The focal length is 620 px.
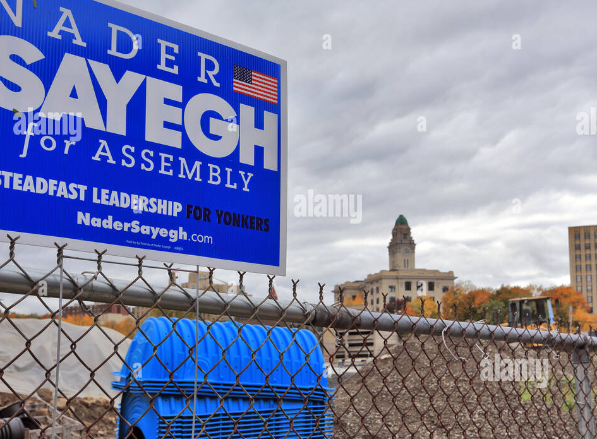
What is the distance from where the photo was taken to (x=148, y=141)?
6.52 ft

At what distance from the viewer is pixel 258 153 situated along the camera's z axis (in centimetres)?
227

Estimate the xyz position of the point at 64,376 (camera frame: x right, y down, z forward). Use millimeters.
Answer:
(-5797, 3901, 15622)

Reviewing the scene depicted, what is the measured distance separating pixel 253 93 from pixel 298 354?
18.8 feet

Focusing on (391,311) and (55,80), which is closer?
(55,80)

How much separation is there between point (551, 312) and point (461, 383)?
8212 millimetres

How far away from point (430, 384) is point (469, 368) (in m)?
1.09

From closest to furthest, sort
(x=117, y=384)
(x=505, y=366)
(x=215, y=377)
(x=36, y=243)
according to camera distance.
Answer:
(x=36, y=243), (x=117, y=384), (x=215, y=377), (x=505, y=366)

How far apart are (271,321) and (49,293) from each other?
28.8 inches

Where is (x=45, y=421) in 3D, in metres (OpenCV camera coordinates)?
(-4.37, 3.51, 10.93)

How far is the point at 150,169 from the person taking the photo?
198cm

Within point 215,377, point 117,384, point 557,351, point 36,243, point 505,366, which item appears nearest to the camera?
point 36,243

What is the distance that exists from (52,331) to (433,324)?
15597 millimetres

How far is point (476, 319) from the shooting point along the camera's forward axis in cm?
306

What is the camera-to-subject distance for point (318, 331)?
229cm

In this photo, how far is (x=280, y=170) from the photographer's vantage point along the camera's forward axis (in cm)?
234

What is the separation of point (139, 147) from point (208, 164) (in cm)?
24

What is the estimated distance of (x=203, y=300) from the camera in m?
1.84

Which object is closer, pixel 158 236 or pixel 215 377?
pixel 158 236

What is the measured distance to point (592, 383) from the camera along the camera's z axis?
133 inches

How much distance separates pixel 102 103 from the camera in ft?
6.29

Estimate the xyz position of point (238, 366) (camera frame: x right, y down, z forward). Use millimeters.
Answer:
(-553, 1355, 5752)

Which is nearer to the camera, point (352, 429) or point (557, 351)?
point (557, 351)
